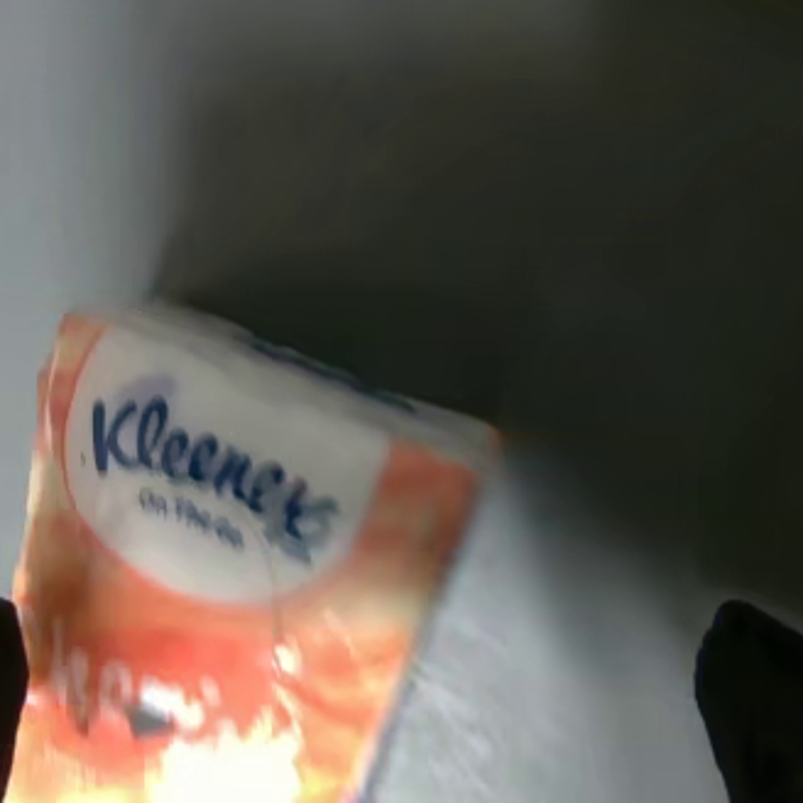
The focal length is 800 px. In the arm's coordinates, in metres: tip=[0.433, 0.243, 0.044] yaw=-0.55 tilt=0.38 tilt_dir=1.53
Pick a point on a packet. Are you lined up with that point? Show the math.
Packet: pixel (255, 488)
Spot straight below the gripper: (349, 645)
Gap right in the picture ≈ -0.008 m
Gap up in the picture ≈ 0.022 m
Picture right, in the arm's axes = (cos(yaw), sin(yaw)) = (cos(-0.55), sin(-0.55)) = (0.853, -0.523)
Picture up, in the arm's axes = (-sin(yaw), cos(yaw)) = (0.523, 0.853)
Move = gap right · picture right + gap up · picture up = -0.008 · (0.853, -0.523) + 0.022 · (0.523, 0.853) = (0.005, 0.023) m
Goal = tip + move = (0.433, 0.243) + (0.005, 0.023) = (0.438, 0.266) m
Distance to move = √(0.005² + 0.023²) = 0.024 m
Lined up (within 0.02 m)? 0.024 ≥ 0.02, so no
